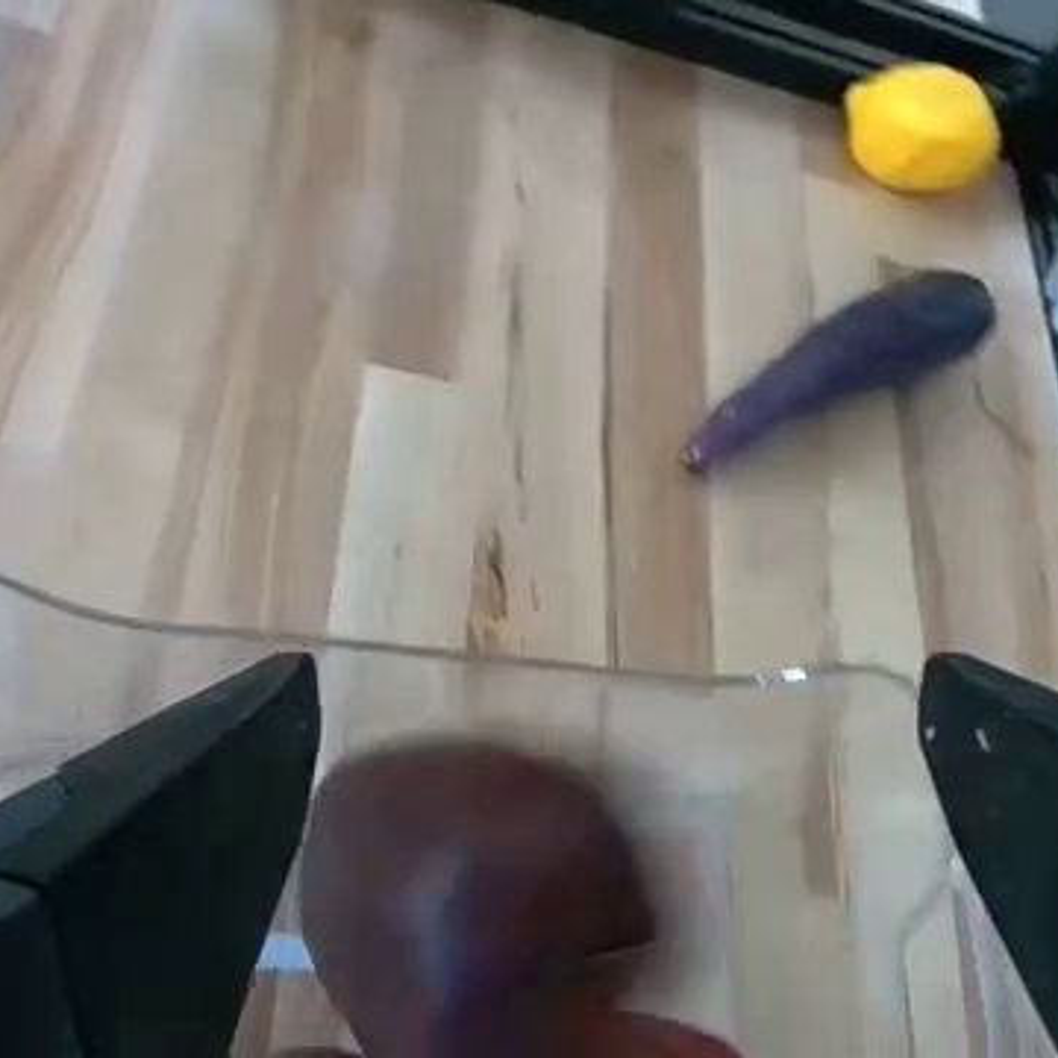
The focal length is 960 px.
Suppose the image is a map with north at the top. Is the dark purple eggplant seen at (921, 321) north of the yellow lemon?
no
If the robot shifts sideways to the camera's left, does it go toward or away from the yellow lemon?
away from
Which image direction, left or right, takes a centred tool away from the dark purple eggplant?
left
